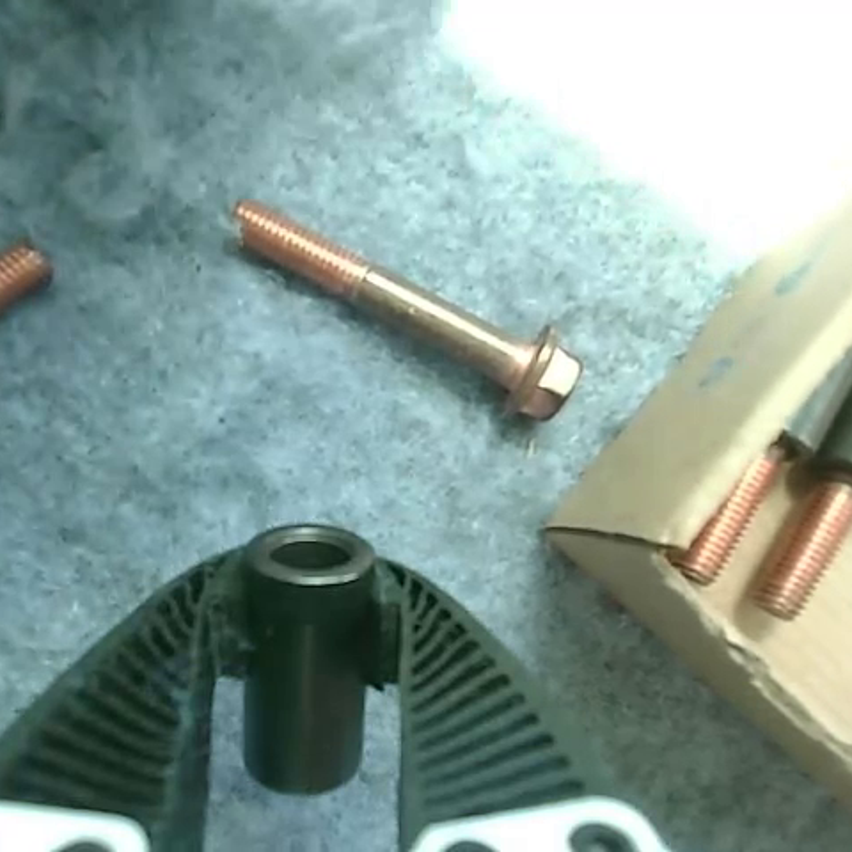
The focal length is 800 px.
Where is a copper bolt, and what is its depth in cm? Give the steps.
Position in the image: (536, 373)
Endpoints: (276, 211), (568, 394)
Size in the image = sqrt((568 - 276)**2 + (394 - 211)**2) = 345 px
Physical size ~ 6.8 cm
Distance = focal length * physical size / size in the image = 800 * 6.8 / 345 = 15.8 cm
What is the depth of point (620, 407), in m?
0.17
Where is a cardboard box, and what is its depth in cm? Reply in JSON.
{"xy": [813, 678], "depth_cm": 16.6}
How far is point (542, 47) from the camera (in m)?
0.17
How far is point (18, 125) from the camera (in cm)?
15.9
